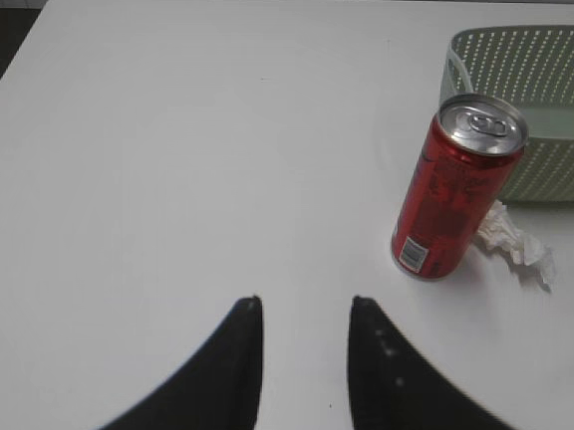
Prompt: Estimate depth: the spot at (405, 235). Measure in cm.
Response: About 35.0 cm.

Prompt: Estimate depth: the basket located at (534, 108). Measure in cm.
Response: About 48.6 cm.

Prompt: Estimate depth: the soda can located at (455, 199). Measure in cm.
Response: About 29.9 cm.

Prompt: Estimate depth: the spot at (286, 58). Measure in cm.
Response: About 54.8 cm.

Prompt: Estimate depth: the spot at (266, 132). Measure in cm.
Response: About 47.2 cm.

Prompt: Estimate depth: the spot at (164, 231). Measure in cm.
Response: About 39.9 cm.

